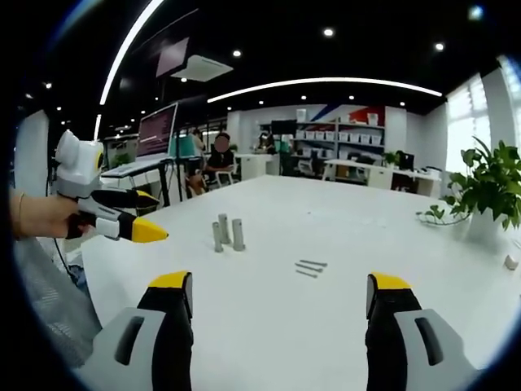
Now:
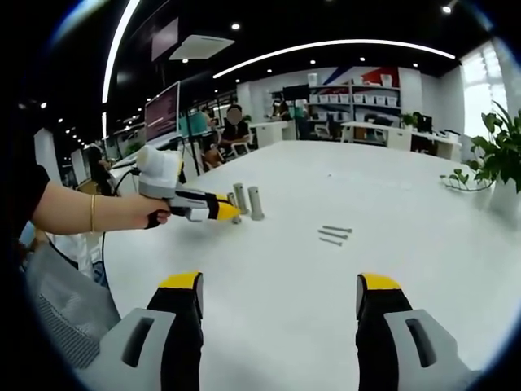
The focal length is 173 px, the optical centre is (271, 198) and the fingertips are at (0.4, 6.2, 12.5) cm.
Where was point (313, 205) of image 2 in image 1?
[291, 240]
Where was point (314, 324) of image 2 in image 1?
[293, 346]
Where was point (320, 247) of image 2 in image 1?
[296, 278]
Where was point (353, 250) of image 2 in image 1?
[328, 282]
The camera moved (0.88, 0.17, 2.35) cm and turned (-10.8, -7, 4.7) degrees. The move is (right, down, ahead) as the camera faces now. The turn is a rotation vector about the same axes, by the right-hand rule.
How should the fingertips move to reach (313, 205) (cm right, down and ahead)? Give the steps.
Same point in image 1: (291, 240)
Lens distortion: small
Without the rotation = (291, 240) rotated by (10.8, 7, -4.7) degrees = (314, 205)
Parallax in x = 314 - 313 = 1 px, too small to triangulate
Estimated depth: about 35.9 cm
Right of the camera = (x - centre x) * depth / focal length = (313 - 271) * 35.9 / 173 = 8.7 cm
Down from the camera = (y - centre y) * depth / focal length = (205 - 198) * 35.9 / 173 = 1.5 cm
From the fingertips = (right, down, depth) - fingertips = (8.7, 1.5, 35.9) - (0.4, 6.2, 12.5) = (8.3, -4.7, 23.4) cm
Between the fingers? no
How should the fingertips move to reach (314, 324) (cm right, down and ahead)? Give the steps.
Same point in image 1: (293, 346)
Lens distortion: too large to triangulate
Estimated depth: about 14.2 cm
Right of the camera: about 4.5 cm
Down from the camera: about 13.3 cm
From the fingertips = (right, down, depth) - fingertips = (4.5, 13.3, 14.2) - (0.4, 6.2, 12.5) = (4.1, 7.1, 1.7) cm
Between the fingers? no
